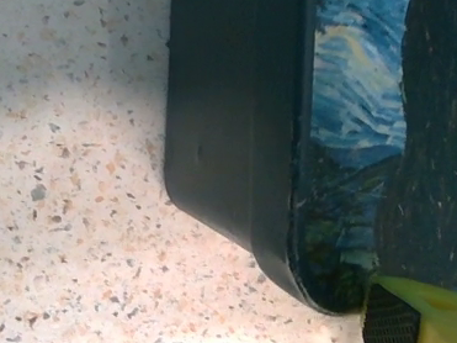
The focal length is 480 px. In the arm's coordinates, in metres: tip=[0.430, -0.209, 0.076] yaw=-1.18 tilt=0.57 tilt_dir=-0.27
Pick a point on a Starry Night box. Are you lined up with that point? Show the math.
Starry Night box: at (239, 51)
Going straight down, the gripper lands at: (99, 227)
Offset right in the picture ≈ 0.021 m
Offset up in the picture ≈ 0.051 m
Picture right, in the arm's axes = (cos(yaw), sin(yaw)) = (cos(-1.18), sin(-1.18)) = (0.381, -0.925)
Picture up, in the arm's axes = (-sin(yaw), cos(yaw)) = (0.925, 0.381)
Move = offset right * picture right + offset up * picture up = 0.021 * (0.381, -0.925) + 0.051 * (0.925, 0.381) = (0.055, 0.000) m
Target = tip + move = (0.430, -0.209) + (0.055, 0.000) = (0.485, -0.209) m
Distance to move = sqrt(0.055^2 + 0.000^2) = 0.055 m
Lined up (within 0.02 m)? 0.055 >= 0.02, so no
